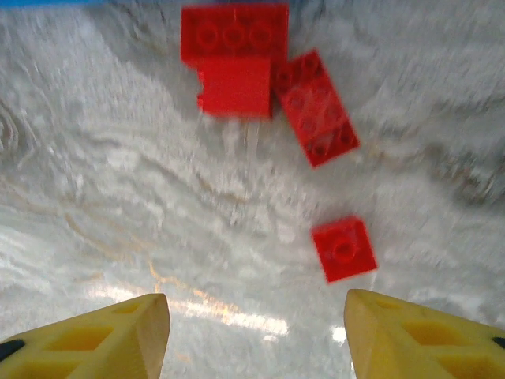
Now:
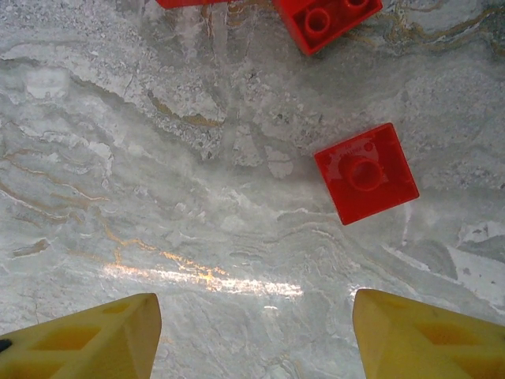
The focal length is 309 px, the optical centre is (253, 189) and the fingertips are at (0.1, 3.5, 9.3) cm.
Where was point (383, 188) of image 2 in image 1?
[356, 260]
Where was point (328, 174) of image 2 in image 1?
[319, 244]
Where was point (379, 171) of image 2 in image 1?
[353, 249]
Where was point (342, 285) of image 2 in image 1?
[324, 326]
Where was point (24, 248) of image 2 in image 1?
[82, 276]
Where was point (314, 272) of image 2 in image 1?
[304, 314]
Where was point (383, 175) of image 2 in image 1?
[356, 250]
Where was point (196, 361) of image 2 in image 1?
[208, 377]
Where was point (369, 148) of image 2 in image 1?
[348, 230]
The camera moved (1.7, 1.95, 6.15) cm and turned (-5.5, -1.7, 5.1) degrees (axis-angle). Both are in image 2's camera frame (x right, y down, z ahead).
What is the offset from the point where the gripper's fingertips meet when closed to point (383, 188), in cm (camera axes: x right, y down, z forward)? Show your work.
Match in image 1: (356, 260)
Lens distortion: small
Without the rotation = (356, 260) rotated by (5.5, 1.7, -5.1) degrees = (369, 220)
Parallax in y = 220 - 188 = 32 px
Pixels from centre = 220 - 189 = 31 px
Depth = (focal length * move down - pixels from centre * move ahead) / parallax = (309 * 1.95 - 31 * 6.15) / 32 = (602.55 - 190.65) / 32 = 411.9 / 32 = 12.9 cm
Right of the camera = (x - centre x) * depth / focal length = (383 - 253) * 12.9 / 309 = 5.4 cm
Down from the camera = (y - centre y) * depth / focal length = (188 - 189) * 12.9 / 309 = 0.0 cm
From the fingertips = (right, down, depth) - fingertips = (5.4, 0.0, 12.9) - (0.1, 3.5, 9.3) = (5.3, -3.5, 3.6) cm
Would closing now pinch that exact spot? no
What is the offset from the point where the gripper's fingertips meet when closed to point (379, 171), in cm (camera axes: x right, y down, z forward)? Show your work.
Match in image 1: (353, 249)
Lens distortion: small
Without the rotation = (353, 249) rotated by (5.5, 1.7, -5.1) degrees = (366, 210)
Parallax in y = 210 - 171 = 39 px
Pixels from centre = 210 - 189 = 21 px
Depth = (focal length * move down - pixels from centre * move ahead) / parallax = (309 * 1.95 - 21 * 6.15) / 39 = (602.55 - 129.15) / 39 = 473.4 / 39 = 12.1 cm
Right of the camera = (x - centre x) * depth / focal length = (379 - 253) * 12.1 / 309 = 4.9 cm
Down from the camera = (y - centre y) * depth / focal length = (171 - 189) * 12.1 / 309 = -0.7 cm
From the fingertips = (right, down, depth) - fingertips = (4.9, -0.7, 12.1) - (0.1, 3.5, 9.3) = (4.8, -4.2, 2.8) cm
Would closing now pinch that exact spot? no
